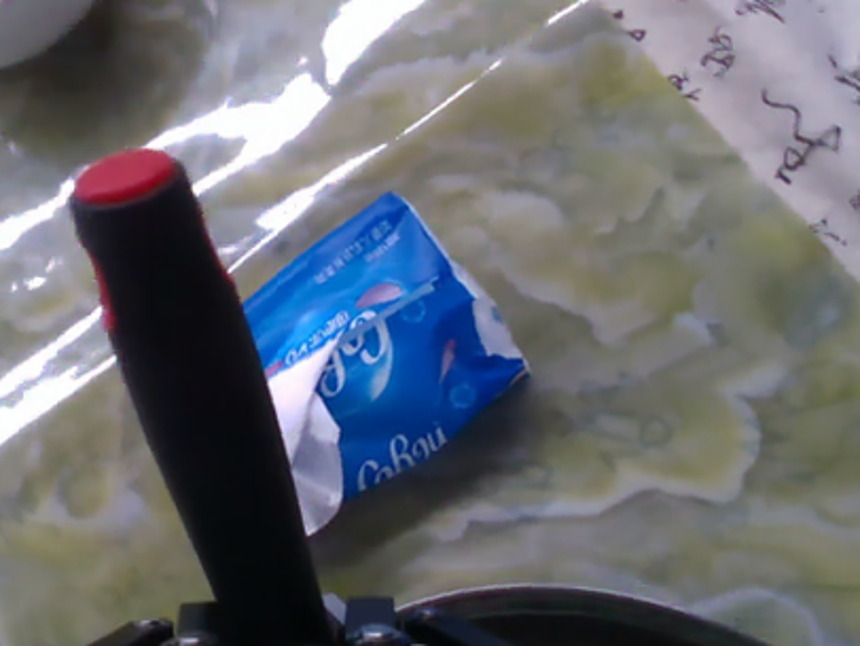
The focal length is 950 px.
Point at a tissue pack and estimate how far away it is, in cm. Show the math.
Position in the image: (390, 356)
Edges: (294, 262), (427, 456)
Apparent size = sqrt((427 - 294)**2 + (456 - 262)**2) = 235 px
Actual size ~ 10.6 cm
Distance from the camera = focal length * actual size / apparent size = 950 * 10.6 / 235 = 42.9 cm
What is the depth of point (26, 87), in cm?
54.3
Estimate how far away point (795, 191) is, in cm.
40.7
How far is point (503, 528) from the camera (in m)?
0.411
